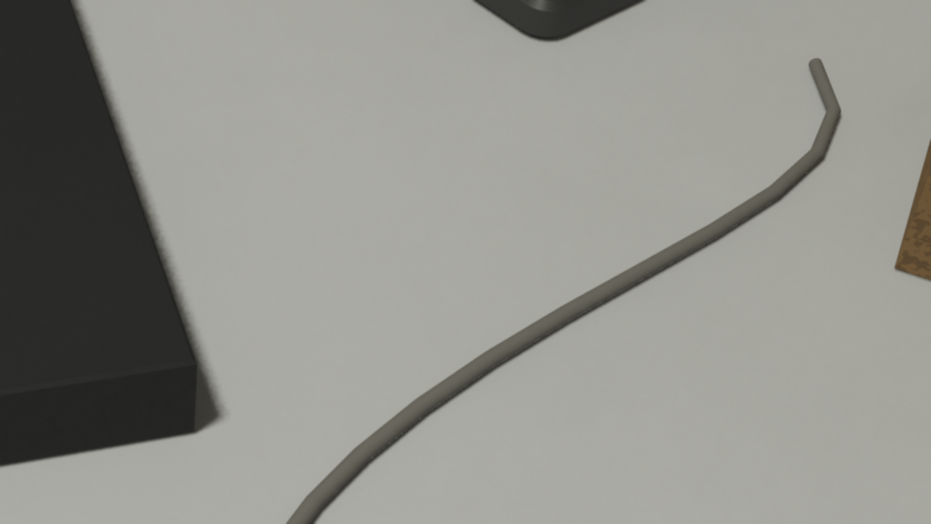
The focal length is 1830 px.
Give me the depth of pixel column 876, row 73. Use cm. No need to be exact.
About 50cm.

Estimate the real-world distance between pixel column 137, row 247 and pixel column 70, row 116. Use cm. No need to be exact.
Roughly 5cm in a straight line.

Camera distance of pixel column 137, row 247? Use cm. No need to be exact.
About 38cm from the camera.

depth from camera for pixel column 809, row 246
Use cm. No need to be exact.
It's about 44cm away.

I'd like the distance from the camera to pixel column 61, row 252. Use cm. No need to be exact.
The depth is 37cm.

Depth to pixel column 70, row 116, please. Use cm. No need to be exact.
Roughly 40cm from the viewpoint.

